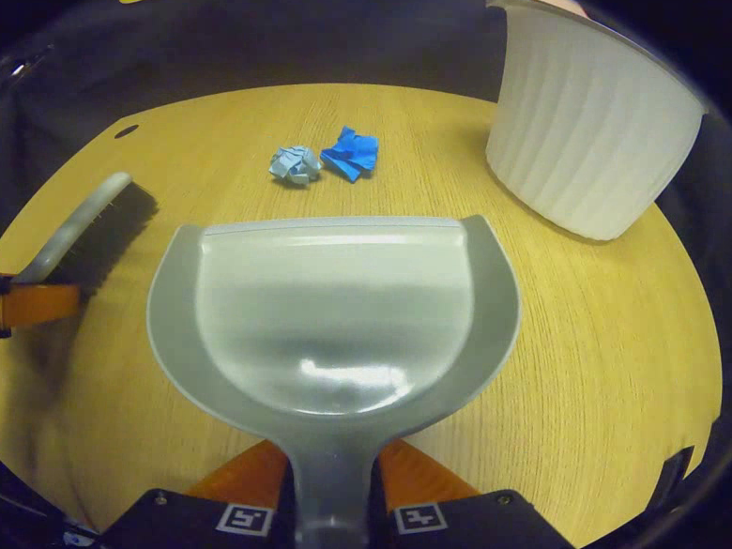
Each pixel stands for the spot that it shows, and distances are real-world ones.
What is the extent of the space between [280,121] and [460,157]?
23.4 centimetres

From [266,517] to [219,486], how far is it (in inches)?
1.16

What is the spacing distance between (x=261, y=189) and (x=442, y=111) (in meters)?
0.33

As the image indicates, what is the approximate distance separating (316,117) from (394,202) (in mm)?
217

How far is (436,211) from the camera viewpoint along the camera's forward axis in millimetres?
241

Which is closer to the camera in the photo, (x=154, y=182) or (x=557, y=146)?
(x=557, y=146)

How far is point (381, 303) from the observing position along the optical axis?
172mm

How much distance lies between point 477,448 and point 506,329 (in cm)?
7.6

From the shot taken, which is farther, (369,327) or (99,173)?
(99,173)

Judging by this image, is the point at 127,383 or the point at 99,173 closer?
the point at 127,383

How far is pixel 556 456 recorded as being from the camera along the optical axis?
125mm

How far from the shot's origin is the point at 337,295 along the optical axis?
0.17m

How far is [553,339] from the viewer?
0.17 metres

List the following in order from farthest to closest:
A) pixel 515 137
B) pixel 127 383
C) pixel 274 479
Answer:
pixel 515 137 → pixel 127 383 → pixel 274 479

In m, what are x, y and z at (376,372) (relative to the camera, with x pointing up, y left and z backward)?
(-0.058, -0.007, -0.151)

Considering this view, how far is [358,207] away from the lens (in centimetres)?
23.8

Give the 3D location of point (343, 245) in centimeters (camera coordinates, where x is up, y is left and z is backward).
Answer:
(2.1, 1.4, -19.0)

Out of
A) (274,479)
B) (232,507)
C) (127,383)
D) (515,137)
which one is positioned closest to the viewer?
(232,507)

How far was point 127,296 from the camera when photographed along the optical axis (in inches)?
6.95

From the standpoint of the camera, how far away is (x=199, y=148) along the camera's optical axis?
0.995 ft

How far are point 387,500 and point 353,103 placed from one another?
49.2cm

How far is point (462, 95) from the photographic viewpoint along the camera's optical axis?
0.47m

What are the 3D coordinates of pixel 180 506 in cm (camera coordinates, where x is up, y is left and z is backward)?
(-7.5, 5.2, -4.8)
